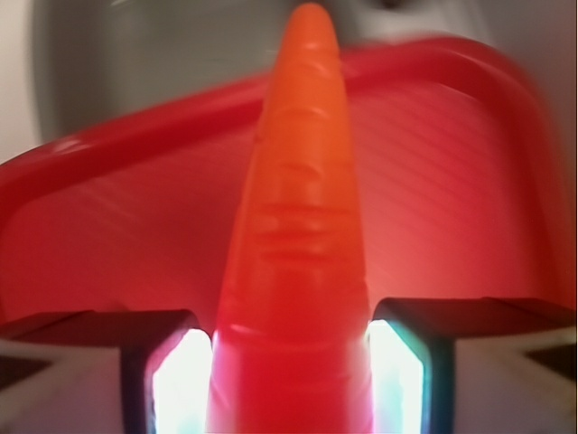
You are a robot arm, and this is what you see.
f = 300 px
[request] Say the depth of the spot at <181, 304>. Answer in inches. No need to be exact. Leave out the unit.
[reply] 6
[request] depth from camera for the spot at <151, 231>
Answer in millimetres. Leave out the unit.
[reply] 143
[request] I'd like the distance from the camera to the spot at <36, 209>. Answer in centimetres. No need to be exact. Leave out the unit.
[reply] 14
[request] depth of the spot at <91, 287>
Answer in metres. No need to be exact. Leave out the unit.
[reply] 0.14
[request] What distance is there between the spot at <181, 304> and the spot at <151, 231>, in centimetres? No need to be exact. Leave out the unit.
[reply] 4
